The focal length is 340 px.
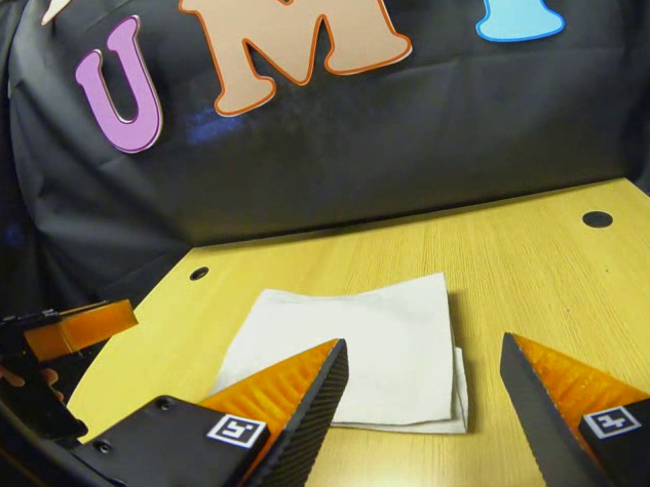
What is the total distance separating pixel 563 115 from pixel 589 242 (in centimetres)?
26.5

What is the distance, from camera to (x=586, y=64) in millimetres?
340

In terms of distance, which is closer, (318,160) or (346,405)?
(346,405)

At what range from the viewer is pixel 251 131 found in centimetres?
58.8

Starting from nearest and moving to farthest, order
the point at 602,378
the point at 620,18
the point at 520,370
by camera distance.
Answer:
the point at 602,378 < the point at 520,370 < the point at 620,18

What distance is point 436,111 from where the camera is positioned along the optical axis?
1.610 ft

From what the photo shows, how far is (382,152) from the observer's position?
56.3 centimetres

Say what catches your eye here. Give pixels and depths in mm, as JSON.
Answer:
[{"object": "folded trousers", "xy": [365, 341], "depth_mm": 389}]

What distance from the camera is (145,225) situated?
2.644 ft

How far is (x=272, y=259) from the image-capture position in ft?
2.18

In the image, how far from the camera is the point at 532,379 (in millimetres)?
97

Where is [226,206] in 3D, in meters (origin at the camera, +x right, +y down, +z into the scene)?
(-0.225, -0.086, 0.713)

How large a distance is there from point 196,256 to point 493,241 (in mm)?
693

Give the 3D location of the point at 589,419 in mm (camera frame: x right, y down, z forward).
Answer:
(69, 64, 59)

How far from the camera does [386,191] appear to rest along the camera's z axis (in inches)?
24.11

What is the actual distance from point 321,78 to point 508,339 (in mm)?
530

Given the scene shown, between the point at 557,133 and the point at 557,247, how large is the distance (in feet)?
0.80

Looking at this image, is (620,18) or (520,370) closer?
(520,370)
